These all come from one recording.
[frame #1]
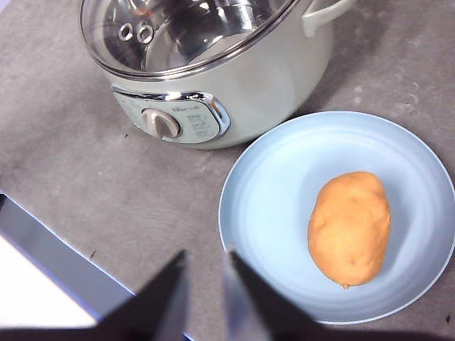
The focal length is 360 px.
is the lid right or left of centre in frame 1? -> left
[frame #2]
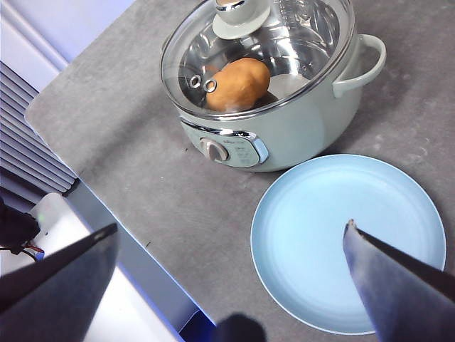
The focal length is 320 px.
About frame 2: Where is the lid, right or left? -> right
